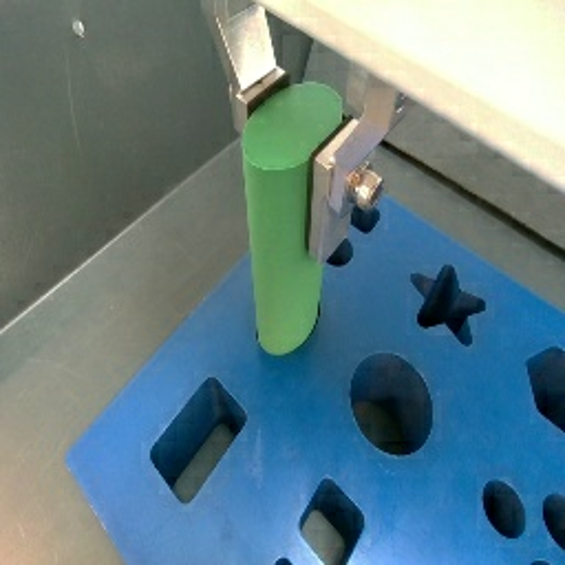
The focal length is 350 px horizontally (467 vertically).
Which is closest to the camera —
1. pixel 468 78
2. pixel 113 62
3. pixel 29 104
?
pixel 468 78

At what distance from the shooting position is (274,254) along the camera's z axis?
5.40 inches

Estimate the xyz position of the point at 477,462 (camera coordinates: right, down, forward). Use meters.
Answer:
(0.098, 0.066, 0.165)

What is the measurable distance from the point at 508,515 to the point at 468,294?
9.4 cm

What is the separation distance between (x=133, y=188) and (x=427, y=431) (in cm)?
26.8

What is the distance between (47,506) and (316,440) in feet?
0.531

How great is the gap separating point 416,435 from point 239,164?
0.251m

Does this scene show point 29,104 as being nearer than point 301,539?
No

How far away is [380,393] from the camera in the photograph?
0.220m

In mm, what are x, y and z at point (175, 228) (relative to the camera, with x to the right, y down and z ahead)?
(-90, -36, 307)

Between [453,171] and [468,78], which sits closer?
[468,78]

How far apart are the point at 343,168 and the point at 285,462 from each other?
0.359ft

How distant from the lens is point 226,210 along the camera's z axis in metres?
0.319

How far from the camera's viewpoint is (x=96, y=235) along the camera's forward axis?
0.290 m

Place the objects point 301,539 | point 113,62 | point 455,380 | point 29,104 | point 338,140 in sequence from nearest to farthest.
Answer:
point 338,140, point 301,539, point 455,380, point 29,104, point 113,62

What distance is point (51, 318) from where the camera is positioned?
0.857 ft

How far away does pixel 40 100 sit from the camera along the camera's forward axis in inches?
9.37

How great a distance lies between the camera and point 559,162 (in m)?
0.063

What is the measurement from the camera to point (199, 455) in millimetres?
211

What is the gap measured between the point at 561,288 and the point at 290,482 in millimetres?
264

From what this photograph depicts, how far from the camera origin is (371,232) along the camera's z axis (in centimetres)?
23.8

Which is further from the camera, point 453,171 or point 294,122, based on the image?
point 453,171

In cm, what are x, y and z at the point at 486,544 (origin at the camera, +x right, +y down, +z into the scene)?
(9.2, 8.6, 14.9)
